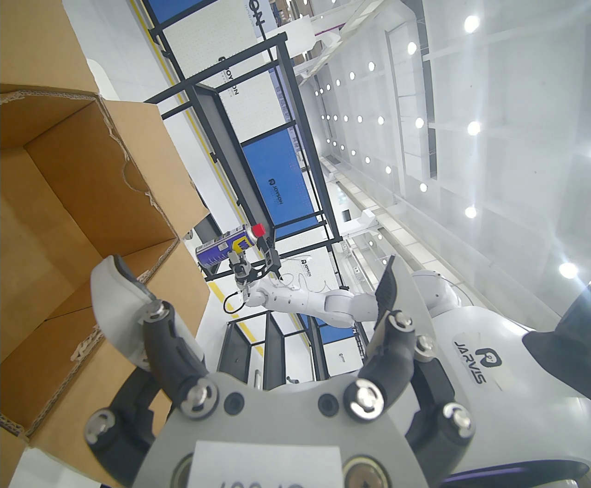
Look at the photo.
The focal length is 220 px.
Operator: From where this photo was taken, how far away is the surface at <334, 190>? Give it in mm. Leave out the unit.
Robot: 6531
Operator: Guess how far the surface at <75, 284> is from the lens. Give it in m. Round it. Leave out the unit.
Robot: 0.33
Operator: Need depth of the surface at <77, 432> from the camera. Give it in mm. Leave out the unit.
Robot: 145
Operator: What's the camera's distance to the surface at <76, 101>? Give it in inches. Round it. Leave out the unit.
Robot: 10
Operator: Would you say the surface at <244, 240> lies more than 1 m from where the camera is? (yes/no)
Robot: no
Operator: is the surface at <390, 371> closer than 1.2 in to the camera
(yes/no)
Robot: no
